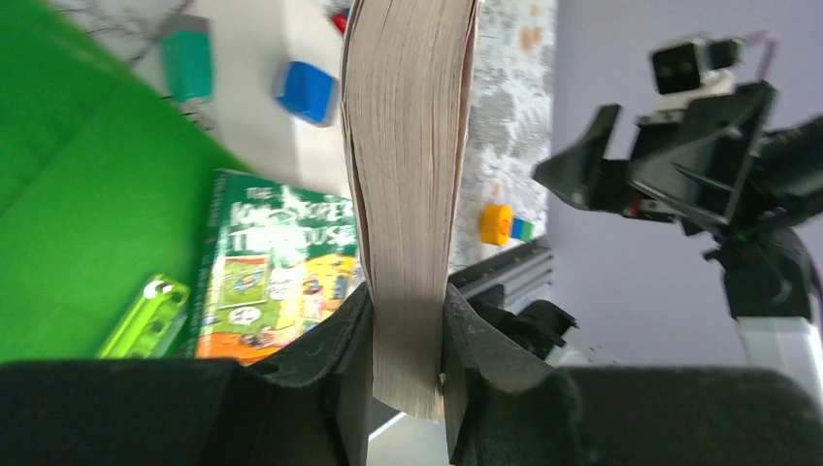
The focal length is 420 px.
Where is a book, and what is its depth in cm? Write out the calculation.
Pixel: (281, 232)
Opposite edges: (202, 261), (348, 285)
Span in the image = √((348 - 202)² + (285 - 261)²) = 148 px
Actual span ≈ 13.0 cm
Distance from the camera = focal length · actual span / span in the image = 420 · 13.0 / 148 = 36.9 cm
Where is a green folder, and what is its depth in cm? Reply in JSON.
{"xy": [110, 164], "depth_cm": 27.5}
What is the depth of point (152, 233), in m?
0.297
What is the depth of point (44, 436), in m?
0.030
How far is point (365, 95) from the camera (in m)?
0.097
